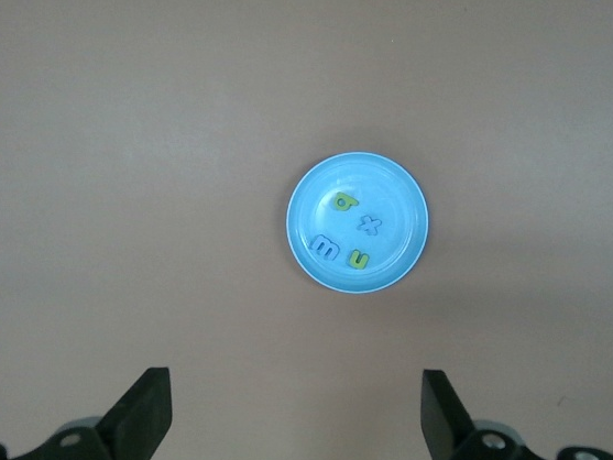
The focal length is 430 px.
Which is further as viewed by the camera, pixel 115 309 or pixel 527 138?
pixel 115 309

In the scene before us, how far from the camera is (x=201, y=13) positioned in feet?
1.968

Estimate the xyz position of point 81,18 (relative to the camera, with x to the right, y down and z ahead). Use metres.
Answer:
(-0.314, -0.297, 0.606)

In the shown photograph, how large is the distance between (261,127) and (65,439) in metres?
0.545

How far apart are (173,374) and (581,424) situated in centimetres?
63.9

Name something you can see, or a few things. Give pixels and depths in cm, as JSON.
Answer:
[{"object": "blue plate", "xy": [401, 250], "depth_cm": 61.5}]

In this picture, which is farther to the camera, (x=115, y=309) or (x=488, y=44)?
(x=115, y=309)

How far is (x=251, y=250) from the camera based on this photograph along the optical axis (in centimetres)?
63.2

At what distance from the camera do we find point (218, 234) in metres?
0.632

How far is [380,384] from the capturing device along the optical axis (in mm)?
647

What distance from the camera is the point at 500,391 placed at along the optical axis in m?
0.642

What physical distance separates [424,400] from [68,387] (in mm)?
681

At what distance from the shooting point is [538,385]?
0.639m

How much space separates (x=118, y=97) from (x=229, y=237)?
25.3 centimetres

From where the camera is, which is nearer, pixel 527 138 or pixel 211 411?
pixel 527 138

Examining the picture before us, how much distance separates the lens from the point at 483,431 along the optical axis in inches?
4.30

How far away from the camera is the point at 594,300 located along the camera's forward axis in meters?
0.624

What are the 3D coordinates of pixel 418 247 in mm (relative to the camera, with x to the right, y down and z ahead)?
(159, 24, 598)
